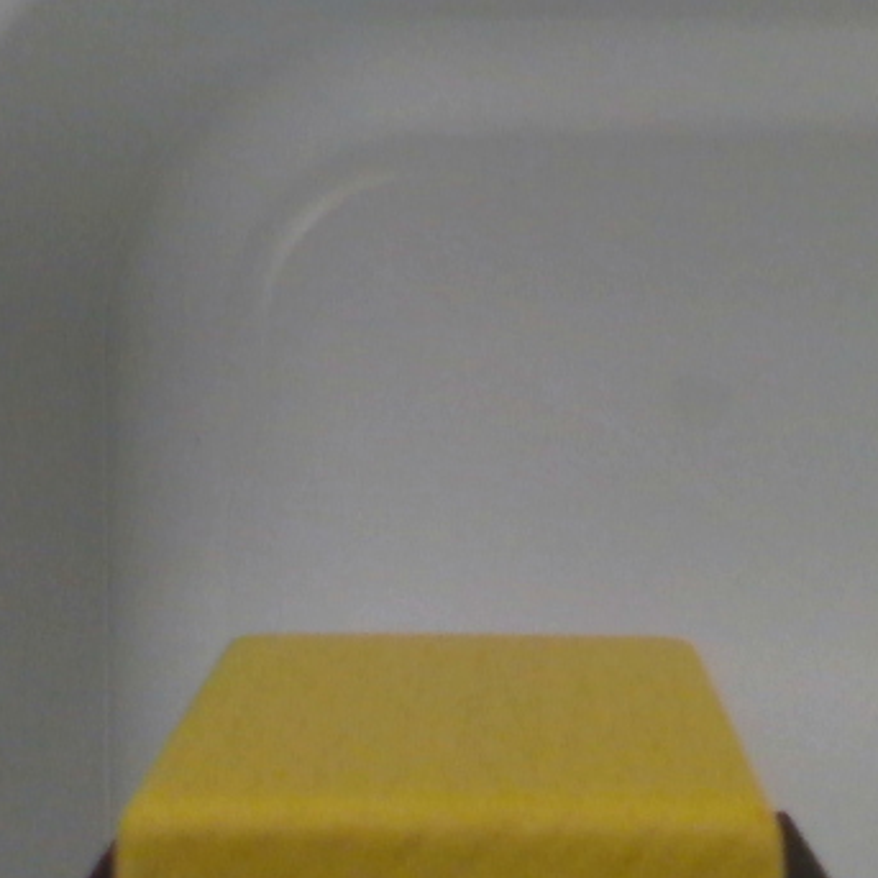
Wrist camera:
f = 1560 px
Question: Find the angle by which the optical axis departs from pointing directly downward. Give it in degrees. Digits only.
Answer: 12

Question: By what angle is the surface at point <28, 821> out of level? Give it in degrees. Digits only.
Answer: 87

